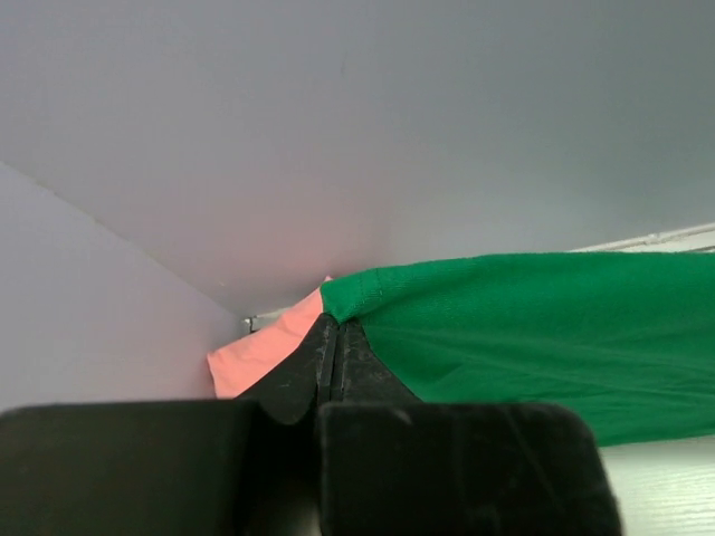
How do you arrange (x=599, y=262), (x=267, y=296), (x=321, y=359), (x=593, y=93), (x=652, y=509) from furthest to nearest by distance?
(x=267, y=296) > (x=652, y=509) > (x=593, y=93) > (x=599, y=262) > (x=321, y=359)

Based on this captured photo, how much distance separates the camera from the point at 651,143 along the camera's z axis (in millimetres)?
436

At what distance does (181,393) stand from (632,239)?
63.3cm

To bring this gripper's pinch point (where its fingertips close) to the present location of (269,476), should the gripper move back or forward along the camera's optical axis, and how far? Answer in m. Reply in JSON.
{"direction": "back", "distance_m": 0.101}

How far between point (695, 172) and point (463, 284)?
1.550ft

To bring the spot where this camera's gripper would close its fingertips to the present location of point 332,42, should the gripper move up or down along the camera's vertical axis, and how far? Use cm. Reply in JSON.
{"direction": "up", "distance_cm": 20.1}

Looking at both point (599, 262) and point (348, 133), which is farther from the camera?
point (348, 133)

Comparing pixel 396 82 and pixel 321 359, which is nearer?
pixel 321 359

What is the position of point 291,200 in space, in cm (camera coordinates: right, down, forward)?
(-8.0, -8.5, 50.2)

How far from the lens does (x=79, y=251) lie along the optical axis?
493 millimetres

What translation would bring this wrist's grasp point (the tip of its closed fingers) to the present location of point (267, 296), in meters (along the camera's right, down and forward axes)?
(-0.140, 0.018, 0.535)

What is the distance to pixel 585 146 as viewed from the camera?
17.30 inches

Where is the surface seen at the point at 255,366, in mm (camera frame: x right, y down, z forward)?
(-145, 127, 599)

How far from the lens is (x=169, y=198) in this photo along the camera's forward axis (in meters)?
0.496

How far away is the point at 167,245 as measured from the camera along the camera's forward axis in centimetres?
57.0

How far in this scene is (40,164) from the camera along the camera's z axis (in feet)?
1.467

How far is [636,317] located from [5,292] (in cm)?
50.5

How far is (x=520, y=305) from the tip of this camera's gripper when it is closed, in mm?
63

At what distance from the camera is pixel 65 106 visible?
0.393 m

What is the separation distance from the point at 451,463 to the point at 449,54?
38.4 cm

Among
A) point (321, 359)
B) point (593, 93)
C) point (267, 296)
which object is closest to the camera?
point (321, 359)

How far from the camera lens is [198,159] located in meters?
0.446

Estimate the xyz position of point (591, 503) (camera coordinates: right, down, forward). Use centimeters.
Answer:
(1.6, 1.6, 3.0)

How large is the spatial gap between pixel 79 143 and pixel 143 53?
0.444 feet

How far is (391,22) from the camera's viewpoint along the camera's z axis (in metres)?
0.334

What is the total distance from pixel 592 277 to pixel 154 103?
1.275ft

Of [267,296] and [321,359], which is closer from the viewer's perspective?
[321,359]
